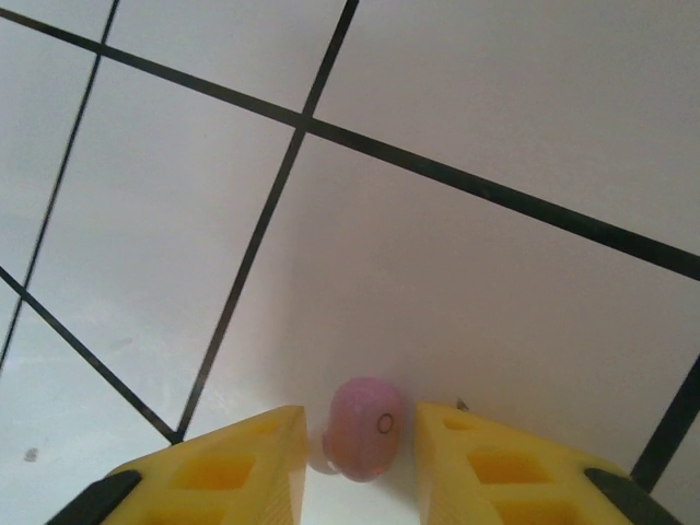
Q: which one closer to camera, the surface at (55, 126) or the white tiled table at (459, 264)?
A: the white tiled table at (459, 264)
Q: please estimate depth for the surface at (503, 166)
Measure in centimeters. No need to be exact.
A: roughly 9cm
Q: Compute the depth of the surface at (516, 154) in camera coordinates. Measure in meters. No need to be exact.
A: roughly 0.09m
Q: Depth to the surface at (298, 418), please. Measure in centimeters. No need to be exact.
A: roughly 8cm
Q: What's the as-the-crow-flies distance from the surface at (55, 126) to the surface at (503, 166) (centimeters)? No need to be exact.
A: roughly 17cm
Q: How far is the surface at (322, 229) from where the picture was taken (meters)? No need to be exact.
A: roughly 0.11m
